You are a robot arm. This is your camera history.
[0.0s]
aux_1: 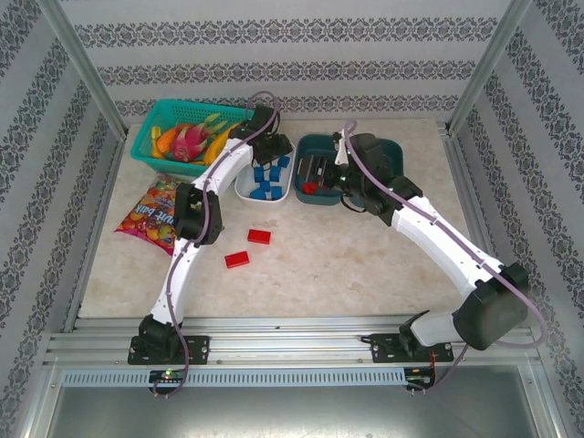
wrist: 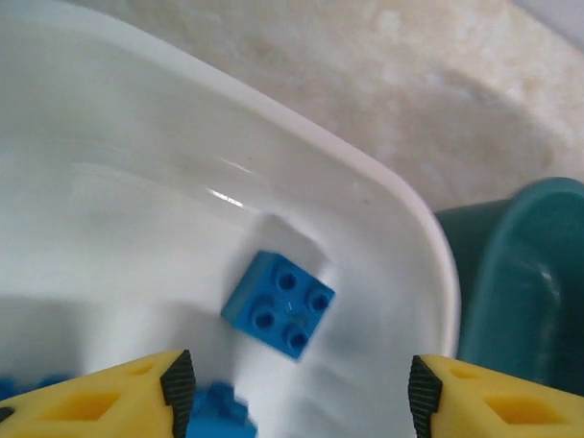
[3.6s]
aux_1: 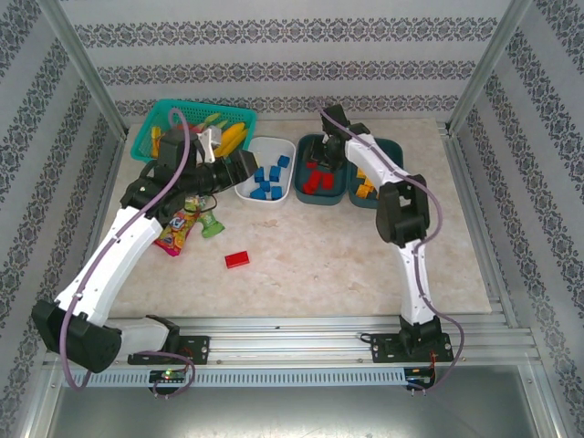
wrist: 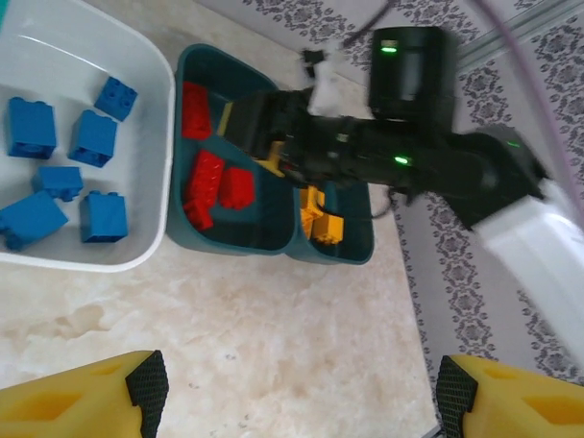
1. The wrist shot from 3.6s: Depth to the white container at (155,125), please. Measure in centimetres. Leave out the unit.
38.8
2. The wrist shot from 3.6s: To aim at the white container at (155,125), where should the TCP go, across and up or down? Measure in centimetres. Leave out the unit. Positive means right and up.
[-15.1, 0.2]
